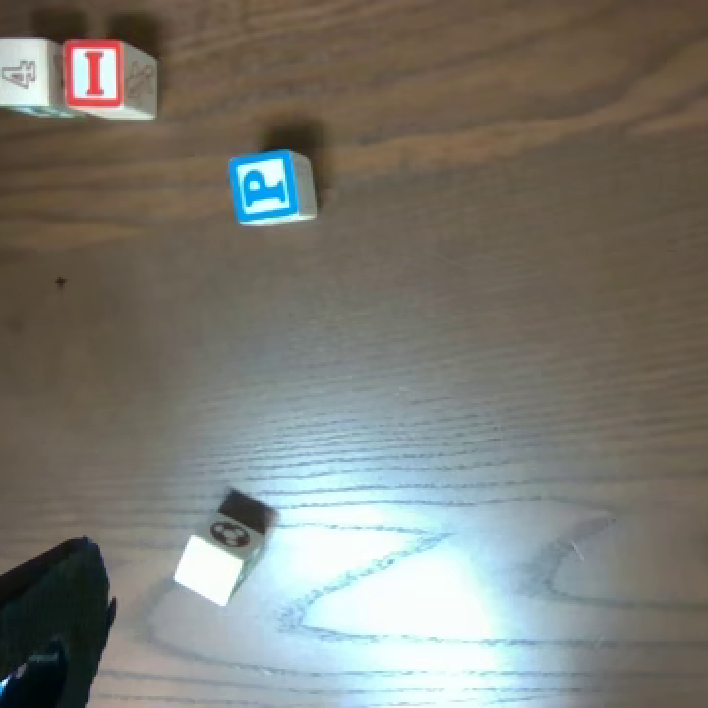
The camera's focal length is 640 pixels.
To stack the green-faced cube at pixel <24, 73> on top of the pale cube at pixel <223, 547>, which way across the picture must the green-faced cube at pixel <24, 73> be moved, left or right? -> right
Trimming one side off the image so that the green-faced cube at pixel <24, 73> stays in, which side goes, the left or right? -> right
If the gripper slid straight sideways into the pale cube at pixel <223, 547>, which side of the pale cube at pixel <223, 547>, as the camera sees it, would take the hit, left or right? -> right
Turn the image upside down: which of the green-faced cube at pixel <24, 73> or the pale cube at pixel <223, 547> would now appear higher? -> the pale cube
